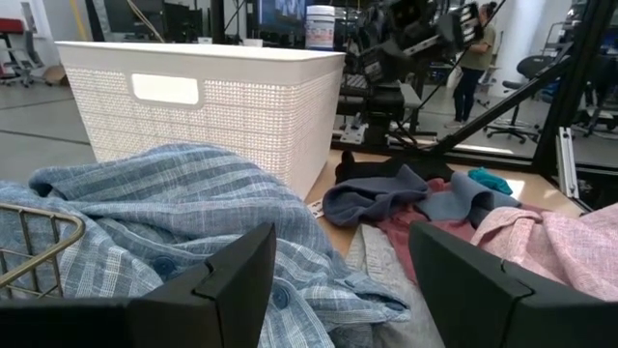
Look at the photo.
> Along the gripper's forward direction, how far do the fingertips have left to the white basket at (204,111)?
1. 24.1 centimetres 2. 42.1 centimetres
1
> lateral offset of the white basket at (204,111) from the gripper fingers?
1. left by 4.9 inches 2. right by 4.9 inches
1
